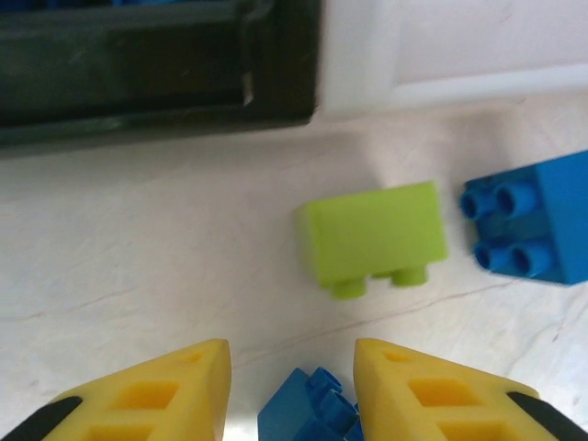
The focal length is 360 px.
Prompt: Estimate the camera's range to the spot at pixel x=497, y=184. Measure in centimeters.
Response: Roughly 10.3 cm.

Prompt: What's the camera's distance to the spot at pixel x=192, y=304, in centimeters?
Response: Roughly 10.8 cm.

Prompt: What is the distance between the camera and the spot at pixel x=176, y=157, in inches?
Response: Roughly 4.3 in.

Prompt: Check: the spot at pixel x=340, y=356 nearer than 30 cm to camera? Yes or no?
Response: Yes.

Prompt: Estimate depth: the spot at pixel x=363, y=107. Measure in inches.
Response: Roughly 3.2 in.

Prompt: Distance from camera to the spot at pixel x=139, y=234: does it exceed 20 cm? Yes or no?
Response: No.

